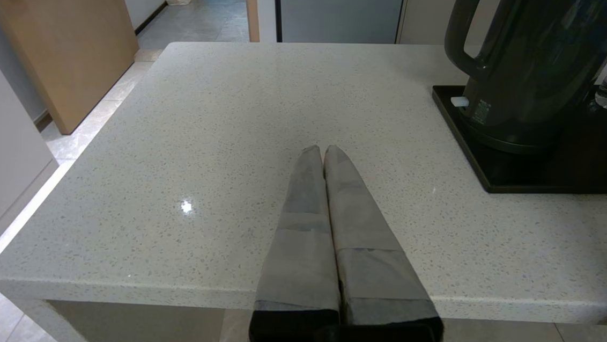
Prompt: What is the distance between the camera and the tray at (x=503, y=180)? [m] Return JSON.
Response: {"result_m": 0.439}

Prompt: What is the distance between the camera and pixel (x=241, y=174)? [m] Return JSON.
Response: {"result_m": 0.453}

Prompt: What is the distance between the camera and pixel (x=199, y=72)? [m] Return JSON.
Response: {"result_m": 0.660}

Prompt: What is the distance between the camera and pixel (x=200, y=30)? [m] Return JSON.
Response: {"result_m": 2.670}

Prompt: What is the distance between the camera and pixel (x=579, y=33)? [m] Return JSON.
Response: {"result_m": 0.389}

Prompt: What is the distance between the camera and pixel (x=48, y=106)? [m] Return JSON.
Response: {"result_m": 1.606}

